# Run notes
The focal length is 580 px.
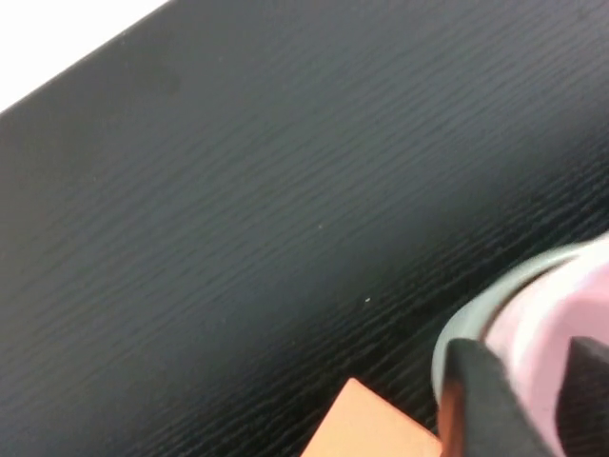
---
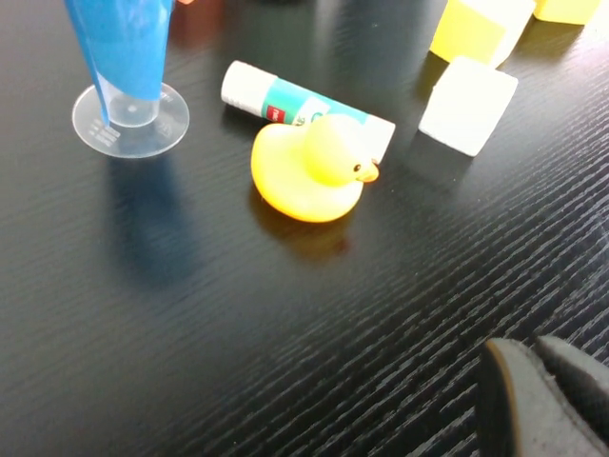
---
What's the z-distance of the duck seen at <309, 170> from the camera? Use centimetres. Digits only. 24.1
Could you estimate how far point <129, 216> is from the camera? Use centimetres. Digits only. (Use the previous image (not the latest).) 27.0
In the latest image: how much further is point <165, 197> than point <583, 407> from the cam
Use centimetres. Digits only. 15.4
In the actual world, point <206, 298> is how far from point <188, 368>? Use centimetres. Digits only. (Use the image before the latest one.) 3.1
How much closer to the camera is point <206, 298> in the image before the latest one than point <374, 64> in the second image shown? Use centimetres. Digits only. 7.5
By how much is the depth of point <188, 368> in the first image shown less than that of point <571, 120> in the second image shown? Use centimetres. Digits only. 8.2
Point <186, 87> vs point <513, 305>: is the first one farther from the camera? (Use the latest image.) Yep.
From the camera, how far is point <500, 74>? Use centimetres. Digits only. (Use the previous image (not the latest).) 27.1
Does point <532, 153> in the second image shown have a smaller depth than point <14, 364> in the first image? Nope.
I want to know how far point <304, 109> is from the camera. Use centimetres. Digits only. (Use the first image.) 27.6
